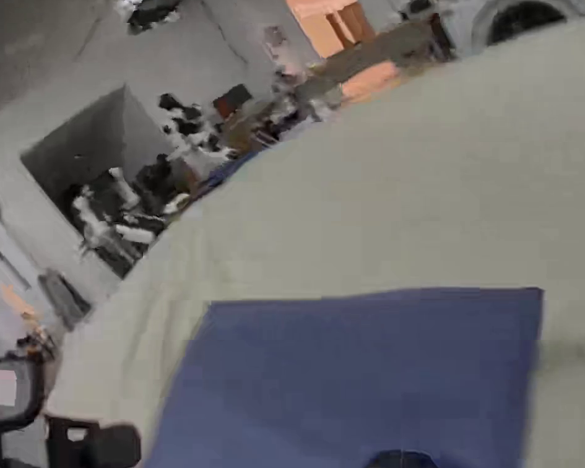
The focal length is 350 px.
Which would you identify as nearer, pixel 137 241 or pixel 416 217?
pixel 416 217

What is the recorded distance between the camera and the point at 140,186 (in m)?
5.226

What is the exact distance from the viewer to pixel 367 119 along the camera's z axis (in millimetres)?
715

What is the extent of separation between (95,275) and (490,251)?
14.906 feet

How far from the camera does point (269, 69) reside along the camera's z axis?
6013 millimetres

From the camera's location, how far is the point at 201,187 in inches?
51.80

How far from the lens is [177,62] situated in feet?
17.940

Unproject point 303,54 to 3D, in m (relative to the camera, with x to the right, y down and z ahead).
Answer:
(0.003, -3.408, 6.324)

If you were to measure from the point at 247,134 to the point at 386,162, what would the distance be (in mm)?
4722

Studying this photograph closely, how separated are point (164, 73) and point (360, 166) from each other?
19.225 feet

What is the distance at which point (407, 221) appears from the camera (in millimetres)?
275

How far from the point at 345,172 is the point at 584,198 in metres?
0.337

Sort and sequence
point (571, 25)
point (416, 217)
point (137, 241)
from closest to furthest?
point (416, 217) < point (571, 25) < point (137, 241)

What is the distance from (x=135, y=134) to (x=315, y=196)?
5.651 m

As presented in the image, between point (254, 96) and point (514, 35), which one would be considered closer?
point (514, 35)

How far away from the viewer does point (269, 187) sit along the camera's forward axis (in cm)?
70.1

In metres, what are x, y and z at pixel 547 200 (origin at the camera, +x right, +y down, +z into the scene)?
(0.163, -0.029, 0.189)

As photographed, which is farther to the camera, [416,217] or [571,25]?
[571,25]

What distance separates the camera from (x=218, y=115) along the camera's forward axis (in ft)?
18.371

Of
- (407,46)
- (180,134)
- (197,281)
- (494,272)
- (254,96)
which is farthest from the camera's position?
(254,96)

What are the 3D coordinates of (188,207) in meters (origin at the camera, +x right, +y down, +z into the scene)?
(-0.398, -0.107, 1.336)

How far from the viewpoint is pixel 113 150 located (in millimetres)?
5662

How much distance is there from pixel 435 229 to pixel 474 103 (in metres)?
0.297
